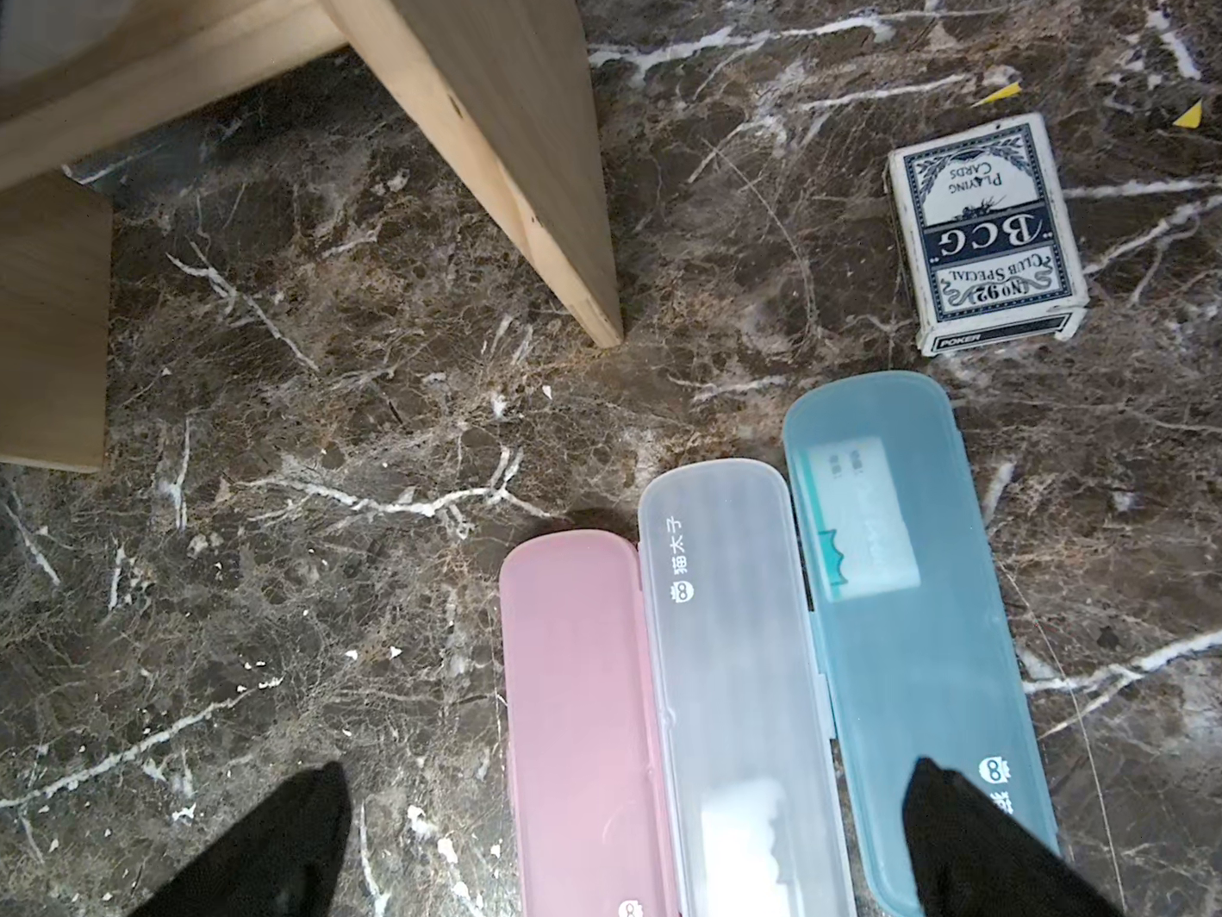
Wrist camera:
* **max dimension of the playing-card box:** 9.5 cm.
* **the playing-card box depth estimate:** 26.6 cm.
